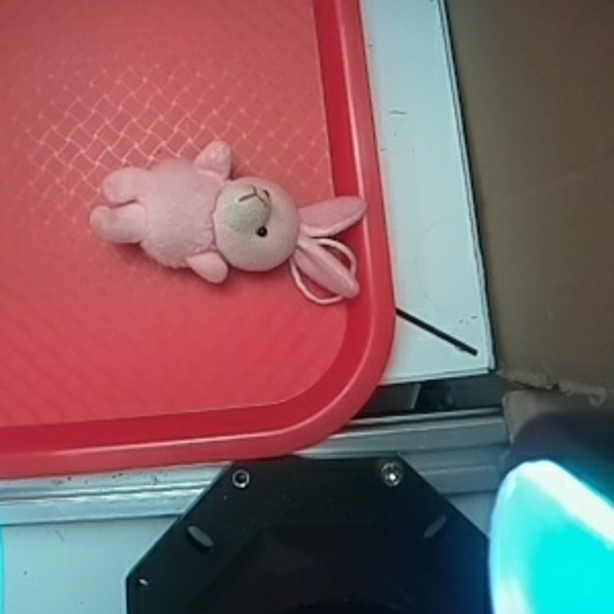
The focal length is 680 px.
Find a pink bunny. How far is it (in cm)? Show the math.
Location: (194, 217)
Edges: (113, 173), (354, 263)
Size in pixels = sqrt((354 - 113)^2 + (263 - 173)^2) = 257 px
Physical size: about 10.6 cm
Distance = focal length * physical size / size in pixels = 680 * 10.6 / 257 = 28.0 cm
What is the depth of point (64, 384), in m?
0.29
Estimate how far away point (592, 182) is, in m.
0.20
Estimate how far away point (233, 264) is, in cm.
29.1
